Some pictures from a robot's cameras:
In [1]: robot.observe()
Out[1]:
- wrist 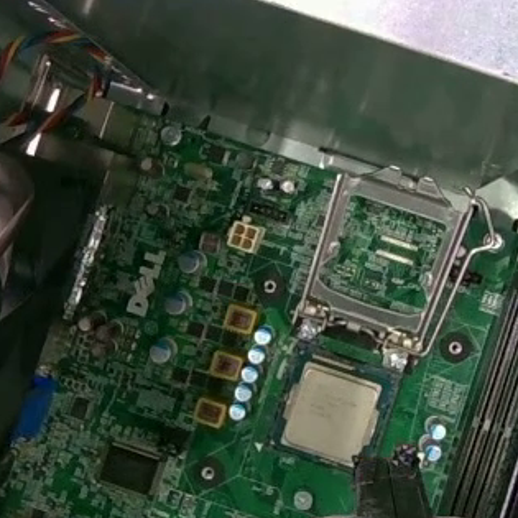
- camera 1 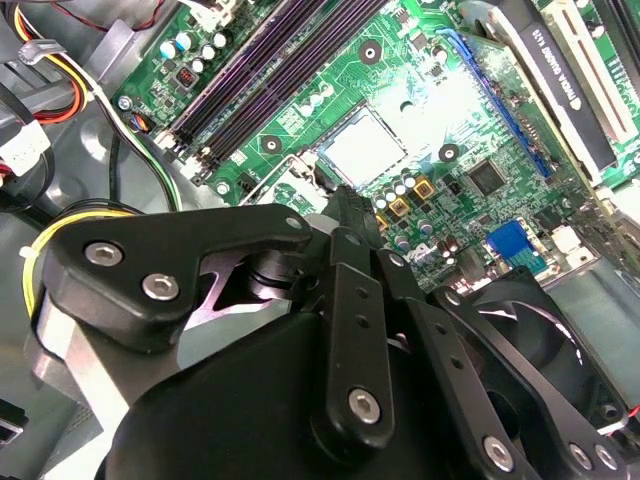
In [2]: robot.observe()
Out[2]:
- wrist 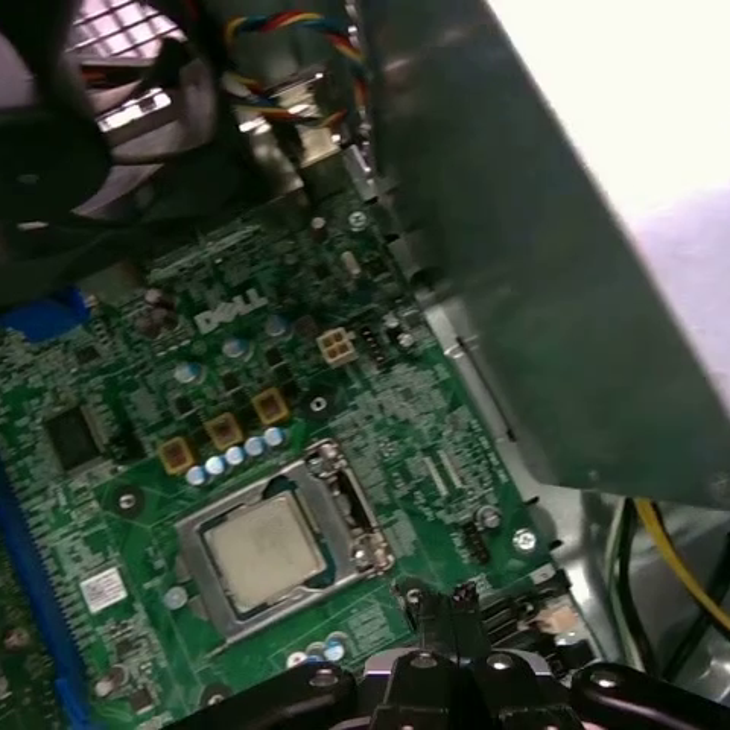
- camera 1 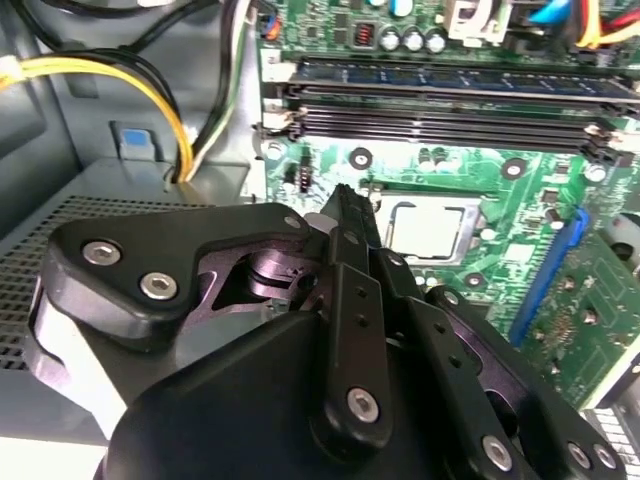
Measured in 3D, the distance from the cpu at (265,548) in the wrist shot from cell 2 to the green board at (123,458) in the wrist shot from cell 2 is 5.8 cm.
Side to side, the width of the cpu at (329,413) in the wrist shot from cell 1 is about 3.4 cm.
